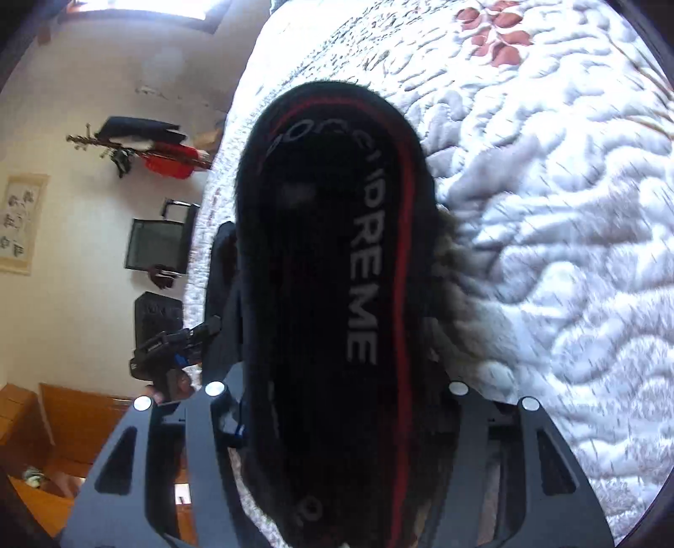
Which is the far one, the spot at pixel x=141, y=244 or the spot at pixel x=156, y=382? Reply in plain English.
That's the spot at pixel x=141, y=244.
Checking: how far is the spot at pixel x=127, y=210 from my camera right now? No need to be exact. Reply in plain English.
162cm.
Out of the spot at pixel x=129, y=285 and the spot at pixel x=549, y=237, which one is the farther away? Reply in plain English.
The spot at pixel x=129, y=285 is farther.
Check if the spot at pixel x=511, y=294 is closer to camera than the spot at pixel x=530, y=398.
no
Can you measure the spot at pixel x=156, y=382 to the spot at pixel x=530, y=398? No need to be exact. Reply in plain English.
The distance is about 34cm.
